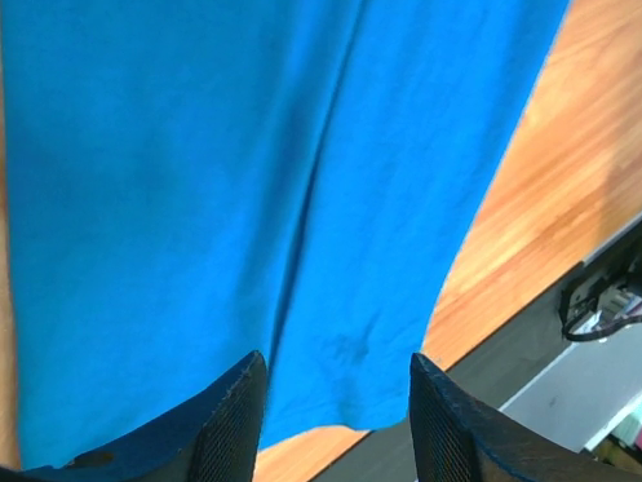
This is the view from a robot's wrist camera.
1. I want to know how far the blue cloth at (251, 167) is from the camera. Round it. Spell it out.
Seven inches
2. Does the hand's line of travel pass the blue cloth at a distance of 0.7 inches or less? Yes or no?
No
